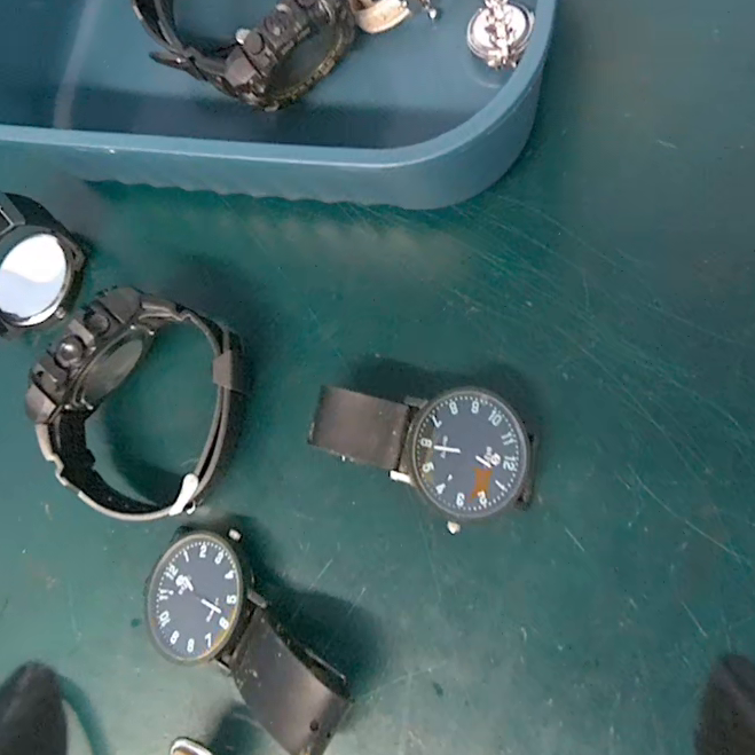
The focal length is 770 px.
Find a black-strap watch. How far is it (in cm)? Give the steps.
Pixel: (91, 360)
Endpoints: (39, 357), (229, 452)
Size in pixels = √((229 - 39)² + (452 - 357)²) = 212 px
Actual size ≈ 7.2 cm
Distance = focal length · actual size / size in pixels = 770 · 7.2 / 212 = 26.2 cm
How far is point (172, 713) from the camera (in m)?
0.268
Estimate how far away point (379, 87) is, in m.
0.319
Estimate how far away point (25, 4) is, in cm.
34.0
